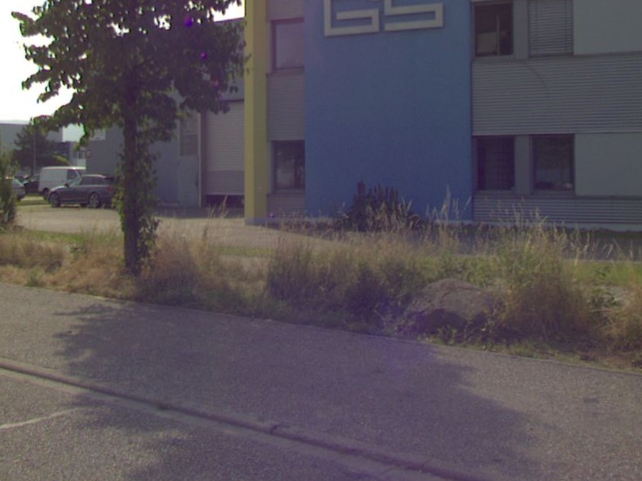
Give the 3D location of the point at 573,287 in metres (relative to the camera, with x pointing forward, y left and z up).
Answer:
(7.94, -2.17, -0.38)

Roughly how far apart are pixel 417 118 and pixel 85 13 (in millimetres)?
13806

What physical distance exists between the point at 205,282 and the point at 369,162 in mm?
13476

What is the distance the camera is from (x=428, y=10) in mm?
22399

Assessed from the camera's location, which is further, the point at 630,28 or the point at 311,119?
the point at 311,119

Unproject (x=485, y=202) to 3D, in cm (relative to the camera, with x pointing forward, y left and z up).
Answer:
(2252, -408, 97)

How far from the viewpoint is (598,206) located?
848 inches

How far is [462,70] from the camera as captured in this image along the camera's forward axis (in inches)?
880

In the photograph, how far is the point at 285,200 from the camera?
2444cm

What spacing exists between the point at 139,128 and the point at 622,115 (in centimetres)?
1423

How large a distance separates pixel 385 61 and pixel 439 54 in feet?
4.65

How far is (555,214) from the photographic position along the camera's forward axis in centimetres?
2193

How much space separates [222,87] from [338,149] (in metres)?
12.8

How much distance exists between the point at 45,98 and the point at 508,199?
14285mm

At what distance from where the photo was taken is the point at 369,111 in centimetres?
2328

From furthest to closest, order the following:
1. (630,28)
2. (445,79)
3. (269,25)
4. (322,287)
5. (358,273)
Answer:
(269,25), (445,79), (630,28), (322,287), (358,273)

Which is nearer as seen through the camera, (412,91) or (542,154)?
(412,91)

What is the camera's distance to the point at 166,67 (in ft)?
33.6

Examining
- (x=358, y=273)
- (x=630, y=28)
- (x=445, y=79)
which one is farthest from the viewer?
(x=445, y=79)

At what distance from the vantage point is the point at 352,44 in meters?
23.3

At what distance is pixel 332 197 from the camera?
23.8m

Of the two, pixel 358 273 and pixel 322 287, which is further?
pixel 322 287

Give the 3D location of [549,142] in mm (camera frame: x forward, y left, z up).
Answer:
(21997, -5559, 2367)
